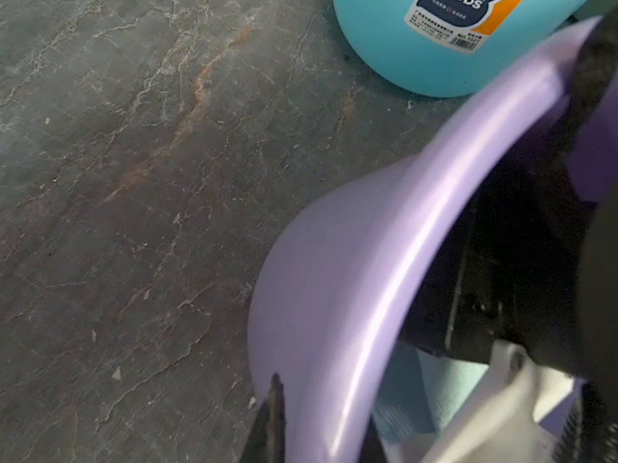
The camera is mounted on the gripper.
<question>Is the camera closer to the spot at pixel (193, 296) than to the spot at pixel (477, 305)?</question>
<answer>no</answer>
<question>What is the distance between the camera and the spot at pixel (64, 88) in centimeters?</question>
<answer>around 29.6 cm</answer>
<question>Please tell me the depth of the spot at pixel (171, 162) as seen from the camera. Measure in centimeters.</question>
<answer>around 29.8 cm</answer>
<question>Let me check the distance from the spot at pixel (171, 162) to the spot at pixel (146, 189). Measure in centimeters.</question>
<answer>around 2.5 cm</answer>
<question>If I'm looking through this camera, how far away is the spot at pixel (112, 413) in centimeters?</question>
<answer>around 24.9 cm</answer>
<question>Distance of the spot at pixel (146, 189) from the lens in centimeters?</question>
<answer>around 28.8 cm</answer>
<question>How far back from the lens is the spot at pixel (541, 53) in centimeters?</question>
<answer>around 8.4 cm</answer>
